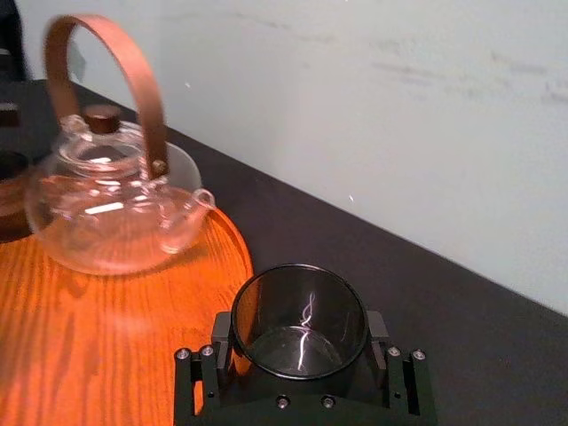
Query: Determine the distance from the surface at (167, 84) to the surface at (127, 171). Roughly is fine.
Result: It comes to 34 centimetres.
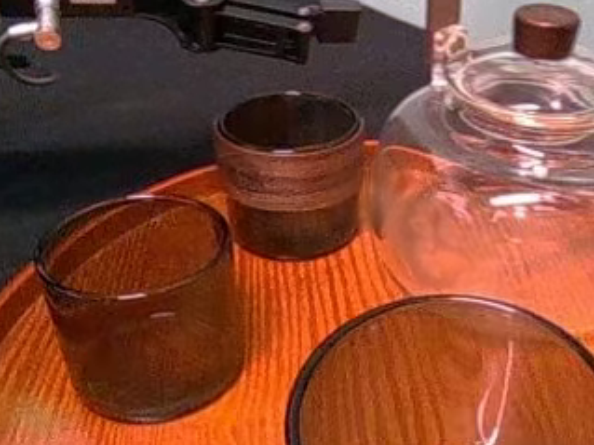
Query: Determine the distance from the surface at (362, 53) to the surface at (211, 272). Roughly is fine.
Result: It comes to 40 centimetres.
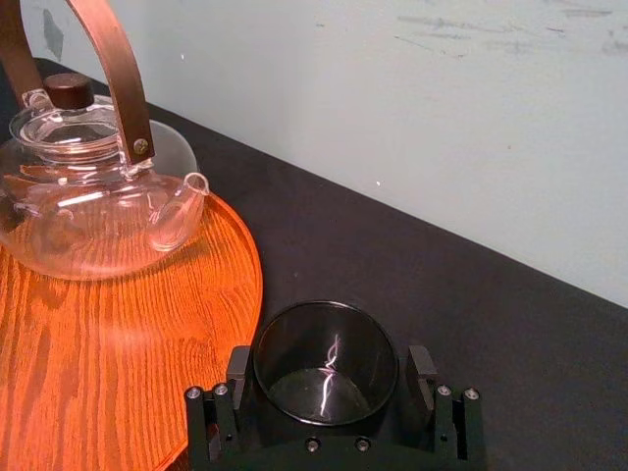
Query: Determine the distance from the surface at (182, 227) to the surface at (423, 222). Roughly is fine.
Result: It comes to 22 centimetres.
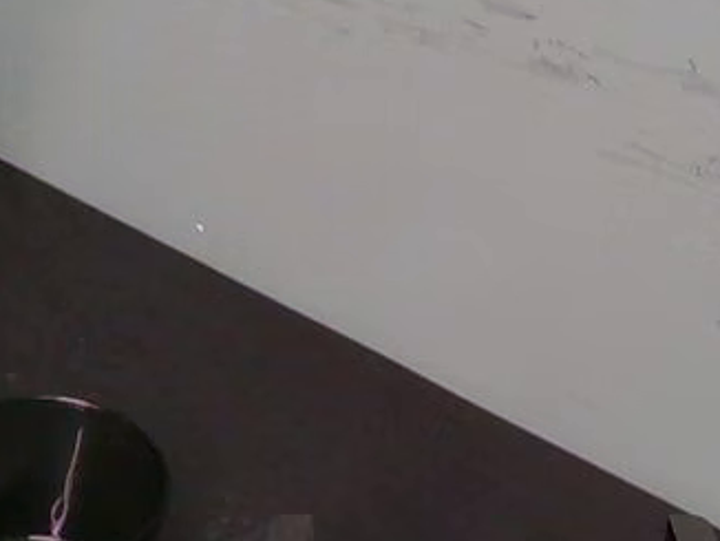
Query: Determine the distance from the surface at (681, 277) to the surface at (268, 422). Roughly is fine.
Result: It comes to 19 centimetres.
